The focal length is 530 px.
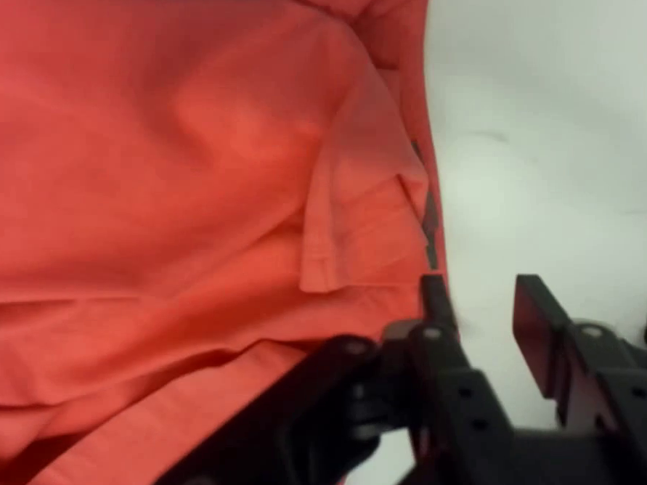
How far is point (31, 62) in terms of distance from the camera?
7.94 inches

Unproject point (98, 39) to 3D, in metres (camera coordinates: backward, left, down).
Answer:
(-0.205, 0.081, -0.074)

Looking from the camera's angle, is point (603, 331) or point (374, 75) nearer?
point (603, 331)

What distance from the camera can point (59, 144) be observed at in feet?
0.716

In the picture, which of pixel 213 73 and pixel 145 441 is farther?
pixel 145 441

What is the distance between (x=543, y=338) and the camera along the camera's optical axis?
0.140 m

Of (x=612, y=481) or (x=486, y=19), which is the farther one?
(x=486, y=19)

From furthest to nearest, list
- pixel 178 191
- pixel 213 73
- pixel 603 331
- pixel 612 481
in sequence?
pixel 178 191 → pixel 213 73 → pixel 603 331 → pixel 612 481

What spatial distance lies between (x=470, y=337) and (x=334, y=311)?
95 mm

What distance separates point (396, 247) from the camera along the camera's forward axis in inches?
9.00

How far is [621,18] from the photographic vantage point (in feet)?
0.702

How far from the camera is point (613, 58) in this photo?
0.726ft

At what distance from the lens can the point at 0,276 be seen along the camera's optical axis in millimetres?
233

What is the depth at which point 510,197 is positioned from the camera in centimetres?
25.2

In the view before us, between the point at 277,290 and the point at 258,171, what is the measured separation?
55 mm

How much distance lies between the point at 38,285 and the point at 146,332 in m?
0.046

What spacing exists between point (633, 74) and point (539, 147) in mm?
50

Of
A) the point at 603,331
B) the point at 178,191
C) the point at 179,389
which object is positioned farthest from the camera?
the point at 179,389

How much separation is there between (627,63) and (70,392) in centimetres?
28.5

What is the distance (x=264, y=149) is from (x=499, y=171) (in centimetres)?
11.0

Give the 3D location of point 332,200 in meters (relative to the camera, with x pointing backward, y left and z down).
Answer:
(-0.223, -0.004, -0.018)

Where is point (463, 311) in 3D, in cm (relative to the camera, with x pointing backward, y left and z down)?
(-28.3, -7.6, 3.7)

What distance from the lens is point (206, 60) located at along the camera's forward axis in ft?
0.679
